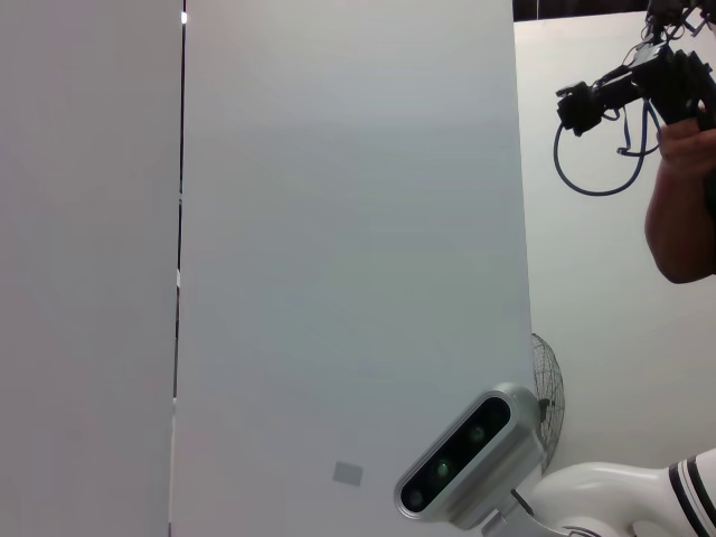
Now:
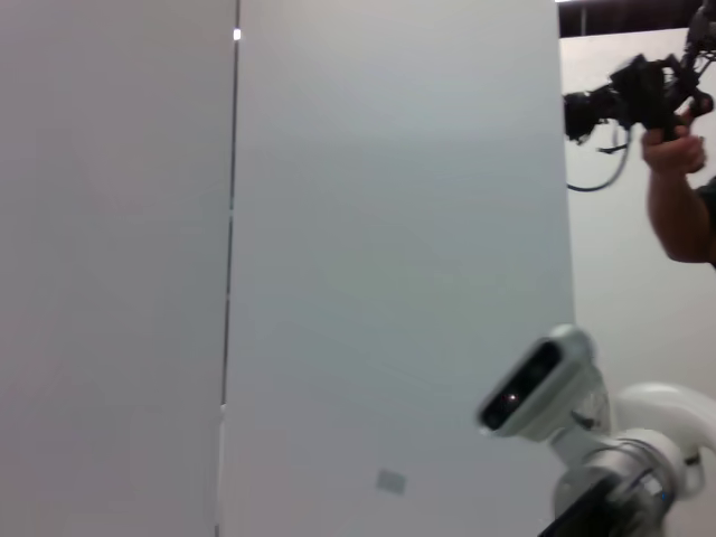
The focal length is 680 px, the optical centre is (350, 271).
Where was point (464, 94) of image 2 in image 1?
[418, 79]
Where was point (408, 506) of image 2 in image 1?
[366, 499]
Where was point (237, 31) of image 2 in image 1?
[184, 15]
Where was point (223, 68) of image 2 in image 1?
[167, 51]
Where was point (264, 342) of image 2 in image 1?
[216, 336]
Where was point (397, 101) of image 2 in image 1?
[350, 86]
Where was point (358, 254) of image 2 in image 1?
[312, 244]
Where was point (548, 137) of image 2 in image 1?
[503, 123]
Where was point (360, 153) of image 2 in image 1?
[313, 140]
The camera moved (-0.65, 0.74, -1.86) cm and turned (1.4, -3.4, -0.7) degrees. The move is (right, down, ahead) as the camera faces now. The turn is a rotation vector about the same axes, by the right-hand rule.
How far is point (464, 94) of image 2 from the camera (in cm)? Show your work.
Match in image 1: (418, 79)
Lens distortion: small
Corrected for the turn = (418, 79) rotated by (-1.4, 3.4, 0.7) degrees = (461, 96)
Disparity in x = 461 − 464 = -3 px, too small to triangulate
Depth by eye ≈ 80.9 cm
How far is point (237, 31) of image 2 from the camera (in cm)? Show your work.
Match in image 1: (184, 15)
Lens distortion: small
Corrected for the turn = (184, 15) rotated by (-1.4, 3.4, 0.7) degrees = (230, 35)
Disparity in x = 230 − 237 = -7 px, too small to triangulate
Depth by eye ≈ 89.2 cm
